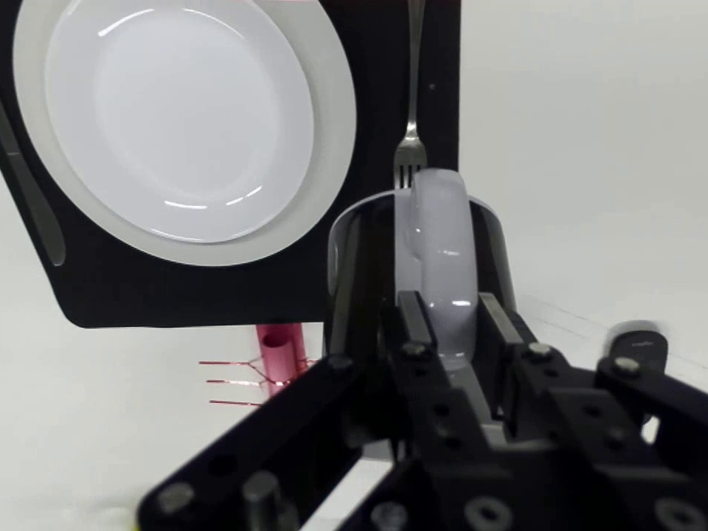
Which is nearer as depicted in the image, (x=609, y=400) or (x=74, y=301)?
(x=609, y=400)

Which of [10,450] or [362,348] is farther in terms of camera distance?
[10,450]

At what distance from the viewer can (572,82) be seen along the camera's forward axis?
39.8 cm

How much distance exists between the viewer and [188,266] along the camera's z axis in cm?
47.5

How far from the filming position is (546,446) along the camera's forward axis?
0.344 feet

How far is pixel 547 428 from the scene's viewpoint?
0.106m

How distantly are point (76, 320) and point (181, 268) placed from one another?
130mm

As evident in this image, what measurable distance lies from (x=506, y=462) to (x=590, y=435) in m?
0.016

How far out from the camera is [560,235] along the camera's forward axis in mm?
461

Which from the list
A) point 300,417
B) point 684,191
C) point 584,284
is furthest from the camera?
point 584,284

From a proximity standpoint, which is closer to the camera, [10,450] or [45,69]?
[45,69]

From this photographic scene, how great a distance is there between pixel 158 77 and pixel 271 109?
82 mm

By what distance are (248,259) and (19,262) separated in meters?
0.216

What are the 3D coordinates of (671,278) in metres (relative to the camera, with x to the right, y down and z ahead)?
(0.282, 0.012, 0.477)

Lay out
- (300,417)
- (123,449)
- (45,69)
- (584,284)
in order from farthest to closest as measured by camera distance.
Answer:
(123,449) → (584,284) → (45,69) → (300,417)

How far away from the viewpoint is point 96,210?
423 millimetres

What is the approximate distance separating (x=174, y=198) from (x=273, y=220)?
0.263 feet

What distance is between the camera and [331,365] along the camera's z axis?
0.119 m

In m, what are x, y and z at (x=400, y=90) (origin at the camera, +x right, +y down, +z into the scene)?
(0.035, -0.131, 0.401)

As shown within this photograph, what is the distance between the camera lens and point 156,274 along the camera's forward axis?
0.481 m

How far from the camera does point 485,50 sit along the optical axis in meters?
0.388

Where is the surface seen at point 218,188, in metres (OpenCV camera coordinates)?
(-0.107, -0.061, 0.424)

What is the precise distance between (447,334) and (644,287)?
1.319ft
